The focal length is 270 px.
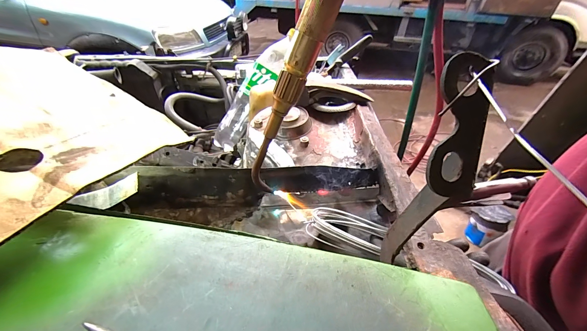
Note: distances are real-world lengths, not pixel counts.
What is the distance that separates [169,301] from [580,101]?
2.208 metres

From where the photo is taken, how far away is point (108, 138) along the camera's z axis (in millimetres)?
219

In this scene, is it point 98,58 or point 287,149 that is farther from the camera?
point 98,58

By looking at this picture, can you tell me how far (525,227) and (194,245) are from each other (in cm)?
36.7

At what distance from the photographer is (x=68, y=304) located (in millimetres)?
142

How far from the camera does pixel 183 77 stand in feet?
3.197

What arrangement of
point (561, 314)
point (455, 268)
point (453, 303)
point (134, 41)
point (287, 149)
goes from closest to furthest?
point (453, 303) < point (455, 268) < point (561, 314) < point (287, 149) < point (134, 41)

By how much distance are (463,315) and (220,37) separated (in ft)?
9.087

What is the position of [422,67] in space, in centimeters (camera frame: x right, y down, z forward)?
(20.5, -15.5, 42.4)

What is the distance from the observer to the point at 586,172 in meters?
0.251

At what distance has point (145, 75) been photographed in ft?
2.606

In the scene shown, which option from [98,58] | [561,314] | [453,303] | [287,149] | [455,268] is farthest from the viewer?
[98,58]

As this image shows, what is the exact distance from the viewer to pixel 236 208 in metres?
0.353

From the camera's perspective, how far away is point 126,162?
8.13 inches

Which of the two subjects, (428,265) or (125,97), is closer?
(428,265)

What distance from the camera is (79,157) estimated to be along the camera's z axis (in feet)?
0.632

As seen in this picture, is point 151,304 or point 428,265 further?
point 428,265

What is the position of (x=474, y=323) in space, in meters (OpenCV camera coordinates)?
(0.105, 0.092, 0.155)

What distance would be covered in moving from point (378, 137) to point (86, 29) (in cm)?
239.5

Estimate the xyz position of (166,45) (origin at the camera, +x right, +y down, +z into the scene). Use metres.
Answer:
(-0.988, -0.932, 2.082)

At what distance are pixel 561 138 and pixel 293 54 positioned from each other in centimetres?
210.7

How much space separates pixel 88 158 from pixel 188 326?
141mm

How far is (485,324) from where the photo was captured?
6.13 inches
